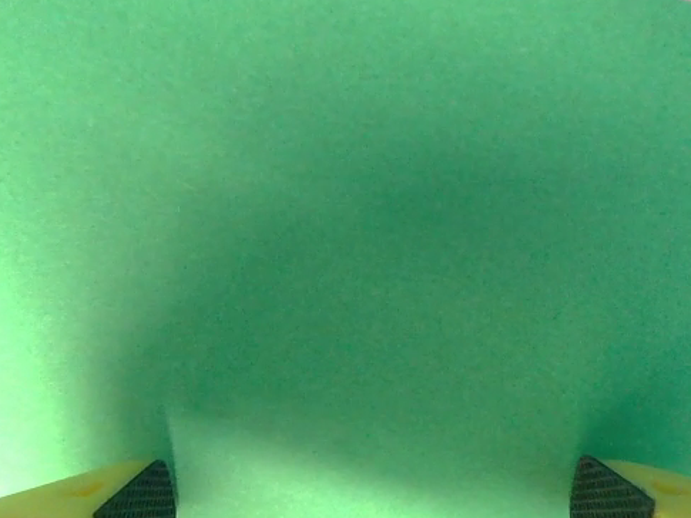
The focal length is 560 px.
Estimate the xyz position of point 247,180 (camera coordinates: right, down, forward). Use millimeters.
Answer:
(-14, -12, 84)

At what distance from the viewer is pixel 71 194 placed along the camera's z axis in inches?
3.35

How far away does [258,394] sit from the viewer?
0.300 feet

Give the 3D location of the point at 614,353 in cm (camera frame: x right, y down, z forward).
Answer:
(4.3, 1.5, 8.7)

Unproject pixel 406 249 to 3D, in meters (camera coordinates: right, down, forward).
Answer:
(0.009, -0.001, 0.085)

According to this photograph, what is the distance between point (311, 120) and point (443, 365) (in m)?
0.043

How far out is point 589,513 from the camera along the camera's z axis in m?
0.085

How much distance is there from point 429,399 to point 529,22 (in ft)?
0.192

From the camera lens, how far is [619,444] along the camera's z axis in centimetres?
9.1

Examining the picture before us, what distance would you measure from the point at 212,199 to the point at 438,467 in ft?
0.188

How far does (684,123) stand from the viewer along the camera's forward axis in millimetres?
79

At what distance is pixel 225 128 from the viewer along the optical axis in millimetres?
82

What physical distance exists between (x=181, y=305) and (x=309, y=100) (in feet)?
0.122

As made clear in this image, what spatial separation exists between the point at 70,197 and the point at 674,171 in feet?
0.296

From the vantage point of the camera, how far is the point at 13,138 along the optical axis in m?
0.084

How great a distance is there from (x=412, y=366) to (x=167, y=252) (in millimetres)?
42

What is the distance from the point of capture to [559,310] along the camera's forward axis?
0.086 meters

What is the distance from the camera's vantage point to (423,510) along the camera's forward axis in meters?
0.095
